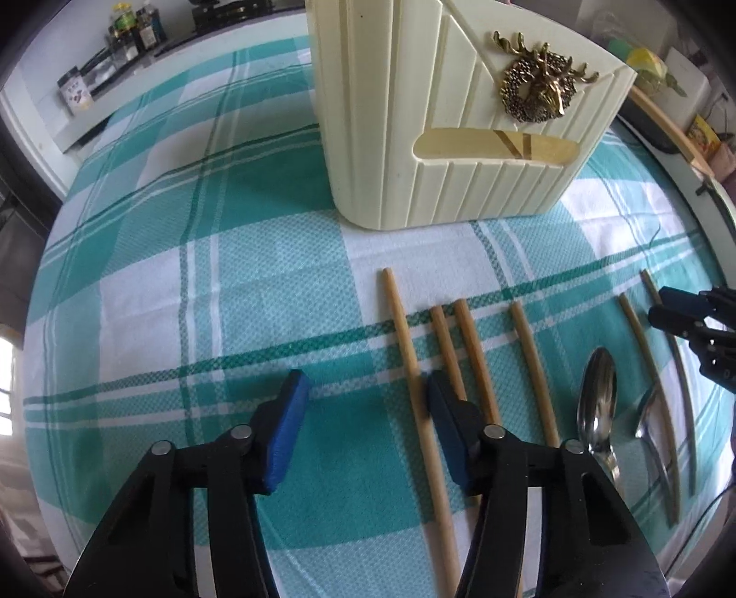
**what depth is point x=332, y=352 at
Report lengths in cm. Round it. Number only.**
13

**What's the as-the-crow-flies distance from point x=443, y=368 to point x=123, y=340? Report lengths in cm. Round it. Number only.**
19

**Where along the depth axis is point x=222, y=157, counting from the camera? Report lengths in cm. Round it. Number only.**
18

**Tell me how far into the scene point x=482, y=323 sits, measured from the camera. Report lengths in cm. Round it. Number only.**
13

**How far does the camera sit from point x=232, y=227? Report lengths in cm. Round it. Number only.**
16

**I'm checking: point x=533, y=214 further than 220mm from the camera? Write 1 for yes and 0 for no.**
0

